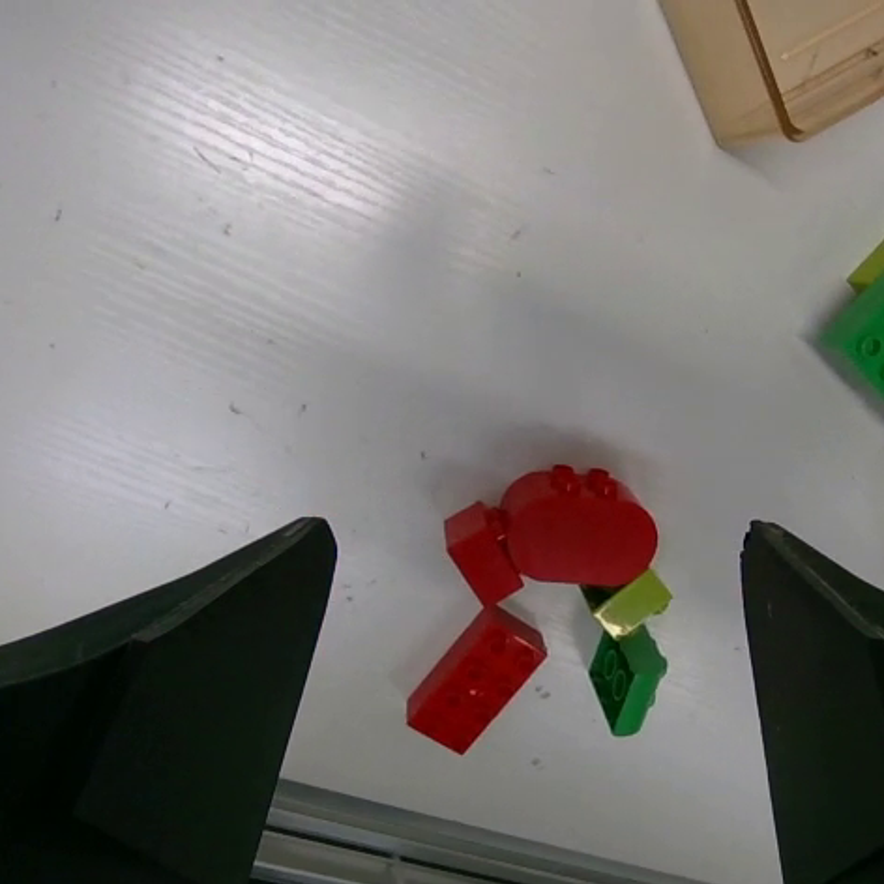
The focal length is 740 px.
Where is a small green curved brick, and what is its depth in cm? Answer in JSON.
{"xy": [628, 669], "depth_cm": 32.2}
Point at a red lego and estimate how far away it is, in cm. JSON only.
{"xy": [495, 656], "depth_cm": 32.1}
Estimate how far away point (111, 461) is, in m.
0.289
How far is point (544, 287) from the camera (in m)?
0.299
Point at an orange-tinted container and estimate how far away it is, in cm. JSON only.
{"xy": [744, 70], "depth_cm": 23.9}
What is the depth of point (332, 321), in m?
0.289
